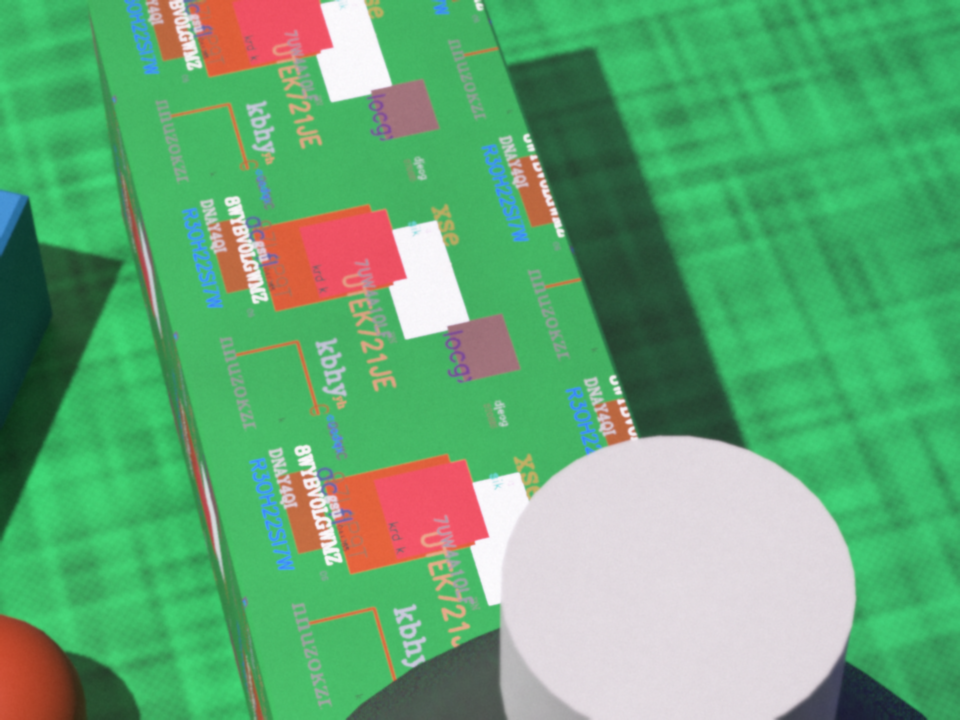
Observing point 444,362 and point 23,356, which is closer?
point 444,362

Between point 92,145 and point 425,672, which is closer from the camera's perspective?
point 425,672

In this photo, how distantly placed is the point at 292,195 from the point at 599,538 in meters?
0.332

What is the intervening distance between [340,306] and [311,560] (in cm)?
5.5

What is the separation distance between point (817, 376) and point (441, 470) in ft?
0.418

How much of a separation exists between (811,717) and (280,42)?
370mm

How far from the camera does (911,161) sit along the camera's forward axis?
685 mm

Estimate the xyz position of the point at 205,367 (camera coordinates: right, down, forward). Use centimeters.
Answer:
(-5.0, 0.1, 56.6)

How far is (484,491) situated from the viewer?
550 mm

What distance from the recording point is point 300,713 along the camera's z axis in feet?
1.720

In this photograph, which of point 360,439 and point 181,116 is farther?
point 181,116

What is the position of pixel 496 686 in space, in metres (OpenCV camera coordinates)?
(0.001, 0.029, 0.278)

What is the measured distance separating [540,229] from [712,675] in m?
0.332

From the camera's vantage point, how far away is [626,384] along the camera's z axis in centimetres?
65.1

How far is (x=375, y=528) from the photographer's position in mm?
545

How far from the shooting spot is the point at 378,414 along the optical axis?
559 mm

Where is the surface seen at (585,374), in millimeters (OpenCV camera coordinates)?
(19, 3, 564)

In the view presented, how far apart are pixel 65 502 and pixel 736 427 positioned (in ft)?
0.460

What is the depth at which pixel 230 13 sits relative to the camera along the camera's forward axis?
2.019 ft

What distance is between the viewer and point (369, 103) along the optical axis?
602 mm

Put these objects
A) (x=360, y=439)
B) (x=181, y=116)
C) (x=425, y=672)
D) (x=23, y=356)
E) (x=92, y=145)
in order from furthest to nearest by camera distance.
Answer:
(x=92, y=145), (x=23, y=356), (x=181, y=116), (x=360, y=439), (x=425, y=672)

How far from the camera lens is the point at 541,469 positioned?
55.2 centimetres

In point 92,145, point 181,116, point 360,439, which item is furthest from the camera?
point 92,145
